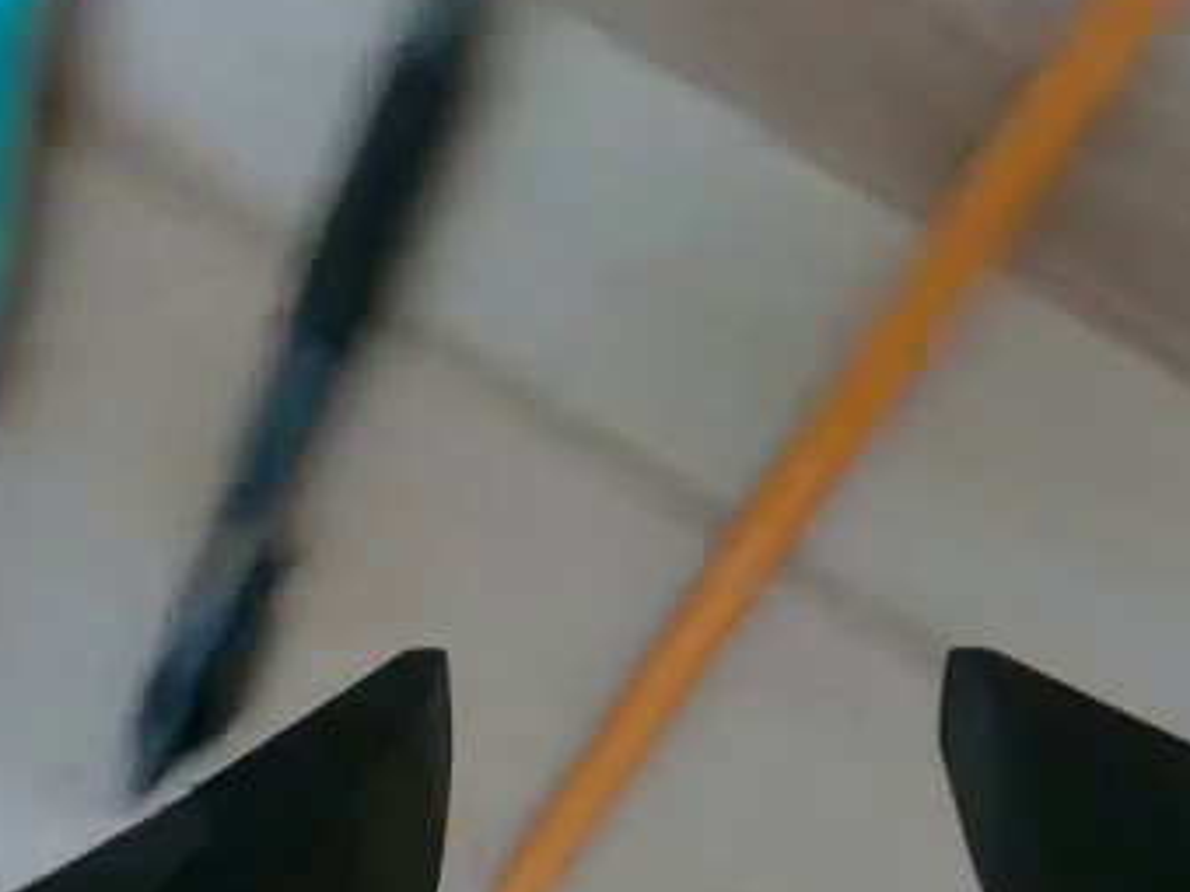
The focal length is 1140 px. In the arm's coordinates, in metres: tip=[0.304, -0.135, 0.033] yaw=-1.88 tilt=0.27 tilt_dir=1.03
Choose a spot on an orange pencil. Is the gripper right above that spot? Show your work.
Orange pencil: pixel (834, 425)
Going straight down, the gripper lands at: (760, 568)
Gap right in the picture ≈ 0.008 m
Gap up in the picture ≈ 0.020 m
Picture right, in the arm's axes = (cos(yaw), sin(yaw)) = (cos(-1.88), sin(-1.88)) = (-0.304, -0.953)
Picture up, in the arm's axes = (-sin(yaw), cos(yaw)) = (0.953, -0.304)
Move = gap right × picture right + gap up × picture up = 0.008 × (-0.304, -0.953) + 0.020 × (0.953, -0.304) = (0.017, -0.014) m
New position = tip + move = (0.304, -0.135) + (0.017, -0.014) = (0.321, -0.149) m
Length of the move = √(0.017² + (-0.014)²) = 0.022 m
Lined up (within 0.02 m)? 0.022 ≥ 0.02, so no
